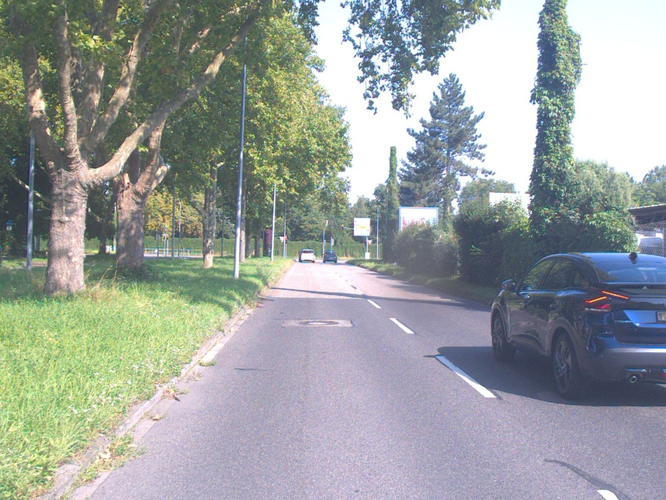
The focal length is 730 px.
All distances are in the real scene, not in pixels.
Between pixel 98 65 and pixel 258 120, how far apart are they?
805 inches

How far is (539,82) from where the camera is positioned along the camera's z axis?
19567 millimetres

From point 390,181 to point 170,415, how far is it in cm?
6607

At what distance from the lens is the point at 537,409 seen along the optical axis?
714 cm

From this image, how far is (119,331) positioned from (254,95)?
2165 cm

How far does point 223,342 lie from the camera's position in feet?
40.0

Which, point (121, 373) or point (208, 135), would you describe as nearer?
point (121, 373)

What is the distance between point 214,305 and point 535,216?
917 centimetres

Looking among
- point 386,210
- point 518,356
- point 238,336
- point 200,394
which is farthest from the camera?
point 386,210

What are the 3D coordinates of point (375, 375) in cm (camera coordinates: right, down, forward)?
(52, 149, 906)

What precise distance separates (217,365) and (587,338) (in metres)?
4.83

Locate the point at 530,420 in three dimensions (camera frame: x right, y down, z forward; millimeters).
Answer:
(1799, 1479, 6600)

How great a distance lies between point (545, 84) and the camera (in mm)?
19443

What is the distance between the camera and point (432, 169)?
73964mm

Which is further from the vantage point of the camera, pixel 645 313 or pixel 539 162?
pixel 539 162

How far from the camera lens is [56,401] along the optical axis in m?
5.66

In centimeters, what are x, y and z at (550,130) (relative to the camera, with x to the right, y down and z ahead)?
(572, -298, 1908)

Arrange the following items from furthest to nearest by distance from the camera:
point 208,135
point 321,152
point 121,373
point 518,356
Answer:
point 321,152 > point 208,135 > point 518,356 > point 121,373

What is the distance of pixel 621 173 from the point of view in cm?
7305

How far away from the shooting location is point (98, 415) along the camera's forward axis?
5.53 metres

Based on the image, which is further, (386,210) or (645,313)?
(386,210)

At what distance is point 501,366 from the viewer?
32.8 feet

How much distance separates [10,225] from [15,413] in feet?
204
